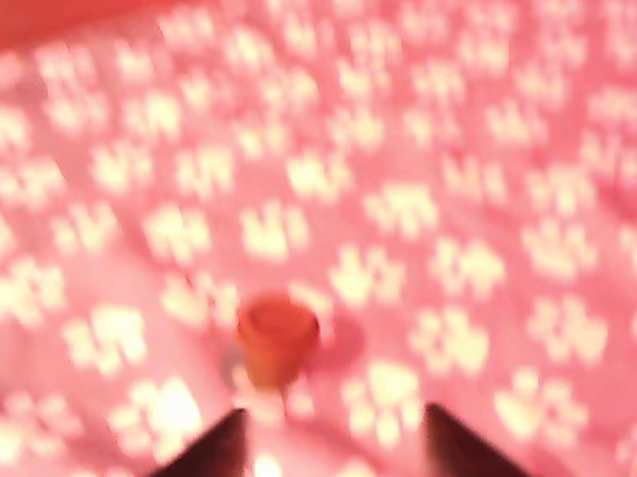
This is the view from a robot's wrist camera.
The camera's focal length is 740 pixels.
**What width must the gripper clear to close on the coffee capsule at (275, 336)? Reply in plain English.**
Around 30 millimeters, I'd say.

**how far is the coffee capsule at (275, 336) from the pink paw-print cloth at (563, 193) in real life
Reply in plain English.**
Estimated: 174 millimeters.

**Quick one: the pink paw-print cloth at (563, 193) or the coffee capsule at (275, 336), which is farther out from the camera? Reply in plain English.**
The pink paw-print cloth sits farther back.

